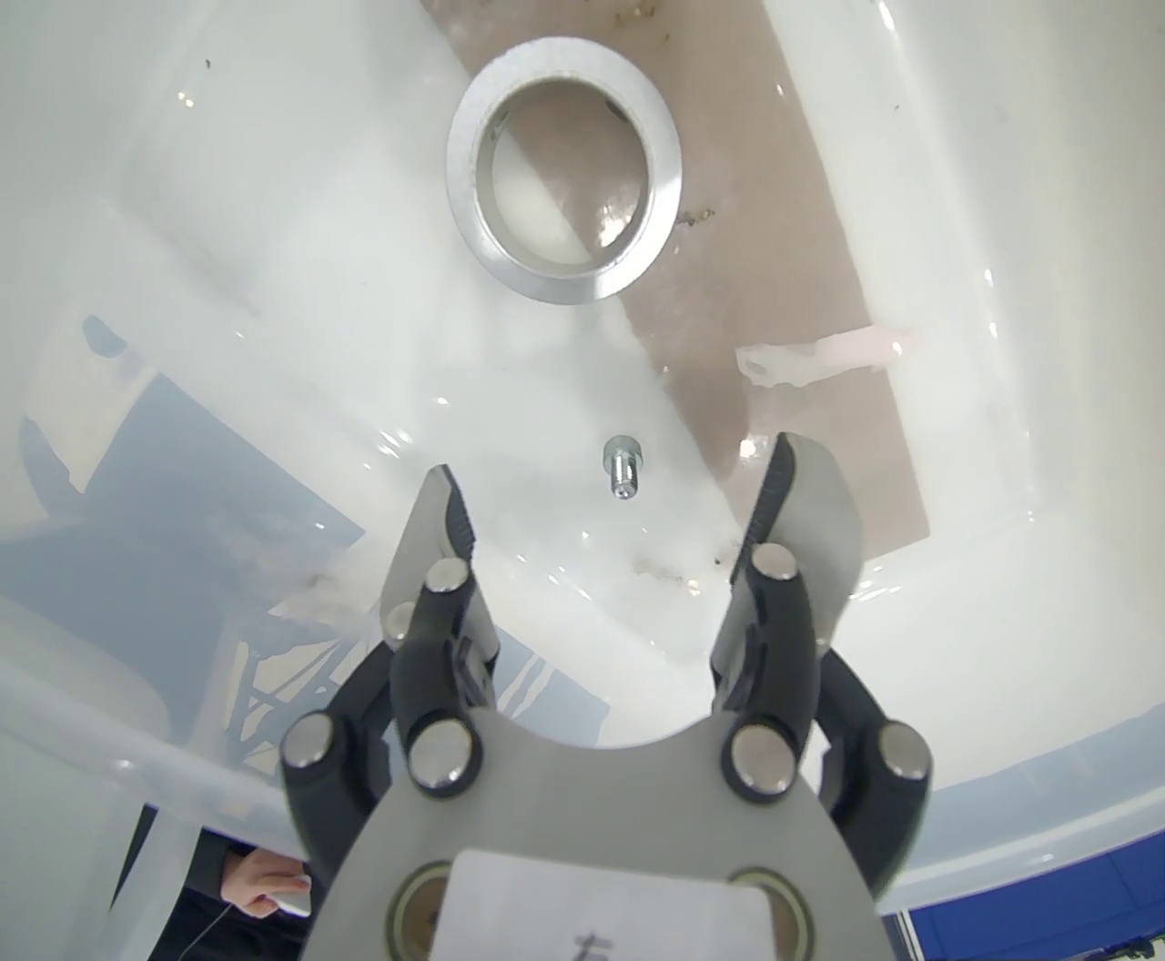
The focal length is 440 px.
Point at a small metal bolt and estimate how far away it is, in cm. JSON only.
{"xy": [621, 451], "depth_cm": 13.9}
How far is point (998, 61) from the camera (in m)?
0.093
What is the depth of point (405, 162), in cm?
9.9
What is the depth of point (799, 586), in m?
0.079
